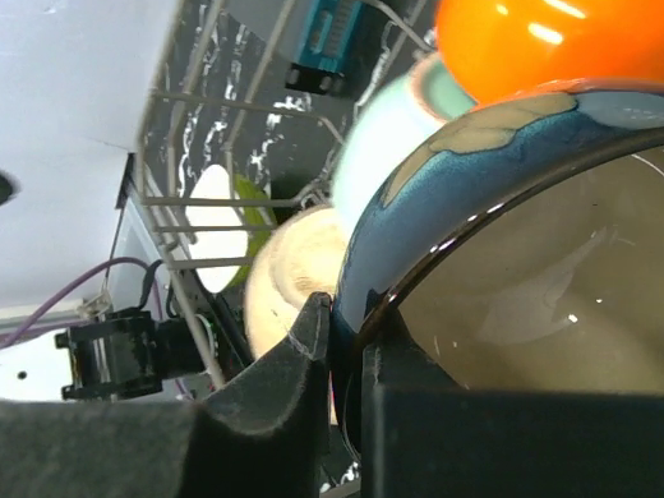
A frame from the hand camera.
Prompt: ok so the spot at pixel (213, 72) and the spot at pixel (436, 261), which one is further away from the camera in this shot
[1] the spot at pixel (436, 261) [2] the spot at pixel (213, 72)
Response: [2] the spot at pixel (213, 72)

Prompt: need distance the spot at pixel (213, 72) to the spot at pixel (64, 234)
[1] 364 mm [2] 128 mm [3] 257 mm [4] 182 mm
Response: [1] 364 mm

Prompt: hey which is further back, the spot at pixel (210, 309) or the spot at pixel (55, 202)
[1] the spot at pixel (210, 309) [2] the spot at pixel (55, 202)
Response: [2] the spot at pixel (55, 202)

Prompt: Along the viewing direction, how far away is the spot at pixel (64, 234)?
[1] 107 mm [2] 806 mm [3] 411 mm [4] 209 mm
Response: [2] 806 mm

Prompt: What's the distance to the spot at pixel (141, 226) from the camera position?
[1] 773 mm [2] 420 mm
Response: [1] 773 mm

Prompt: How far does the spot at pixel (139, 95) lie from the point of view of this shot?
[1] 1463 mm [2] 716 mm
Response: [2] 716 mm

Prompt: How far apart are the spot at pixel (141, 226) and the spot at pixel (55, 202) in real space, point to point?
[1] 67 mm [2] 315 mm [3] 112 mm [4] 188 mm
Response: [3] 112 mm

